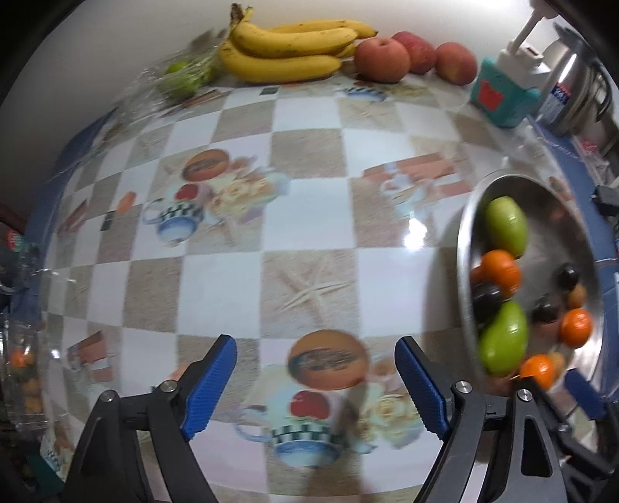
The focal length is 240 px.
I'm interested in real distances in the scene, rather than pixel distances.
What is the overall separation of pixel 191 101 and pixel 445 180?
1.122 feet

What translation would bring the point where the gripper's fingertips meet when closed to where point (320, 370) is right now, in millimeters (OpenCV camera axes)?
(5, 28, 13)

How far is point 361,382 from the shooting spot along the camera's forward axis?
0.14m

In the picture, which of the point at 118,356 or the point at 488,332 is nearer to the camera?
the point at 488,332

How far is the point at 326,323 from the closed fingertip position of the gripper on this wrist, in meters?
0.02

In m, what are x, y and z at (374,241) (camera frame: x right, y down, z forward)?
(0.044, -0.023, 0.167)

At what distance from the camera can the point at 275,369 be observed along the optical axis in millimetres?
145

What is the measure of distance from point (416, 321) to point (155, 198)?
25.5cm

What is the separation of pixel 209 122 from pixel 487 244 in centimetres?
31.0

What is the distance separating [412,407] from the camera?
0.13 m

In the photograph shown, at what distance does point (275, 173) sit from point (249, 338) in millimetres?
133

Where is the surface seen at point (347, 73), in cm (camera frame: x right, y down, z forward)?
(4.7, -27.3, 23.9)

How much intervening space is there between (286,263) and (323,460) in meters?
0.14

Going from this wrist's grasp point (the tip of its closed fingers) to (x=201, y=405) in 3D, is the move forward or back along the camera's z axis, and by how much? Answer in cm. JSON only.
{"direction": "back", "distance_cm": 6.2}

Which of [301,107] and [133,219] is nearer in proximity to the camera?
[133,219]

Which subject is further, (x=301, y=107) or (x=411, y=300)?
(x=301, y=107)

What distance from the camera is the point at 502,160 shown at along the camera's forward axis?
7.33 inches

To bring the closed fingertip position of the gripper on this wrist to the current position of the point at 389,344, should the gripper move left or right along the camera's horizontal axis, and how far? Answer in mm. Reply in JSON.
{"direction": "right", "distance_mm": 50}

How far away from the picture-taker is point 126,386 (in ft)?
0.46

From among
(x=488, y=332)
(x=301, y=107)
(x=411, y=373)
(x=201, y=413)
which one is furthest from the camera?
(x=301, y=107)

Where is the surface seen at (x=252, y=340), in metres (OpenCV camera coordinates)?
(-0.041, 0.045, 0.151)

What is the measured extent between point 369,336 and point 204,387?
10.7 centimetres

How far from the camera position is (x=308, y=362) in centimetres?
14.6

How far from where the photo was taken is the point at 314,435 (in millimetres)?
130

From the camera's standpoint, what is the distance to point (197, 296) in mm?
162

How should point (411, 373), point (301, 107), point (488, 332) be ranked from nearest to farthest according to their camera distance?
point (411, 373) < point (488, 332) < point (301, 107)

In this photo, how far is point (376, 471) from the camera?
119mm
